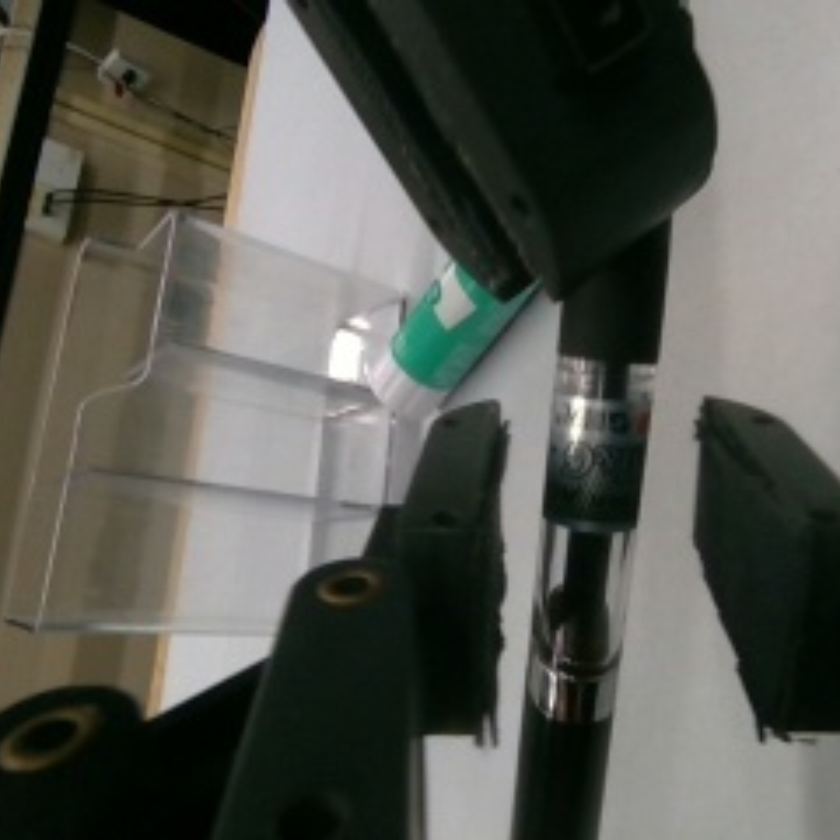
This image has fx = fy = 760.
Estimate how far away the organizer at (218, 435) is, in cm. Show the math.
True size ≈ 12.5 cm
Edges: (180, 632), (267, 246)
Size in pixels = √((267 − 180)² + (632 − 246)²) = 396 px
Depth = focal length × true size ÷ size in pixels = 760 × 12.5 ÷ 396 = 24.0 cm
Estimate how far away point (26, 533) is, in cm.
24.4
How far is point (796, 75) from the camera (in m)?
0.170
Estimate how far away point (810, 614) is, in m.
0.070
